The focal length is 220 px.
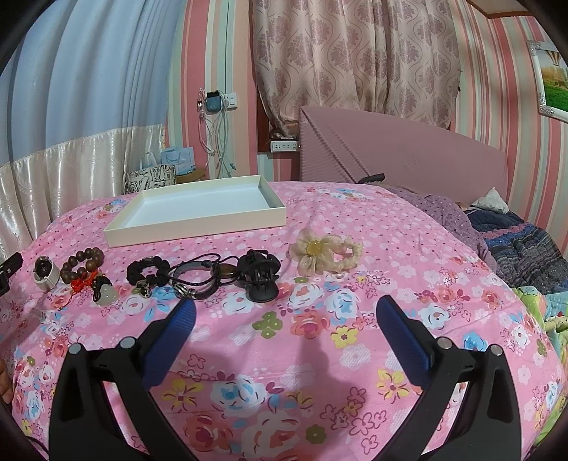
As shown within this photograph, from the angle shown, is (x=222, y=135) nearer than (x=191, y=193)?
No

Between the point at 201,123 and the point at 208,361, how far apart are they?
1.228 metres

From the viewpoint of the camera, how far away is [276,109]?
3.351 ft

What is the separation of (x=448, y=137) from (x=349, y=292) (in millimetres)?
1521

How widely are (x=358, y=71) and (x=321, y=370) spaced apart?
134.5 cm

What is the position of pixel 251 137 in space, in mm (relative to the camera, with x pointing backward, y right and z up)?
(-1119, -186, 526)

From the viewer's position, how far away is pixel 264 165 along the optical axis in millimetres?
1197

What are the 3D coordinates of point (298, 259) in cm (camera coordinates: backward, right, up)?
(-27.5, 1.7, -3.3)

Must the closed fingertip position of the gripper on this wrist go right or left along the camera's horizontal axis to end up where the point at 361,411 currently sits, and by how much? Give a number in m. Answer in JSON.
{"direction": "right", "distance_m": 0.053}

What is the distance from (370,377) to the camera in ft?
0.435

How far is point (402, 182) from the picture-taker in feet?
3.713

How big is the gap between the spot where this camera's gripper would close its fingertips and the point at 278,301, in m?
0.090

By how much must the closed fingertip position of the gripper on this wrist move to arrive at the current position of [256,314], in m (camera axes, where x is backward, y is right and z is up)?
(-0.069, -0.028, -0.041)

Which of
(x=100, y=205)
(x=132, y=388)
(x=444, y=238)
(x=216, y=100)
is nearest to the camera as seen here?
(x=132, y=388)

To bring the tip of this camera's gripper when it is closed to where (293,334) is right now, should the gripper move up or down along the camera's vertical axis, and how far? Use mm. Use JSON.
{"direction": "down", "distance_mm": 51}

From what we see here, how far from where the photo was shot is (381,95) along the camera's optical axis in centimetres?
100.4

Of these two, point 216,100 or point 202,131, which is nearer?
point 216,100

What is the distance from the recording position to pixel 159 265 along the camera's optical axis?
251 millimetres

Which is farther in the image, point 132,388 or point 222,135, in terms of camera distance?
point 222,135

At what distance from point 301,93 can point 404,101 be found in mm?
658

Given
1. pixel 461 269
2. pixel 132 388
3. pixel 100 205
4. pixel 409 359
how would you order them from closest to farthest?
pixel 132 388 → pixel 409 359 → pixel 461 269 → pixel 100 205

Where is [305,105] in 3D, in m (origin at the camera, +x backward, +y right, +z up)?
(-1.035, 0.110, 0.691)

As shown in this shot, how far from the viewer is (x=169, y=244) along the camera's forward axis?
1.030ft

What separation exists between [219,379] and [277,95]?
1.189 m

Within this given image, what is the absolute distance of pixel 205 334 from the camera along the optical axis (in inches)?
6.78

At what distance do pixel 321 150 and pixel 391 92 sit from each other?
60.2 centimetres

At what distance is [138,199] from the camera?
1.465 ft
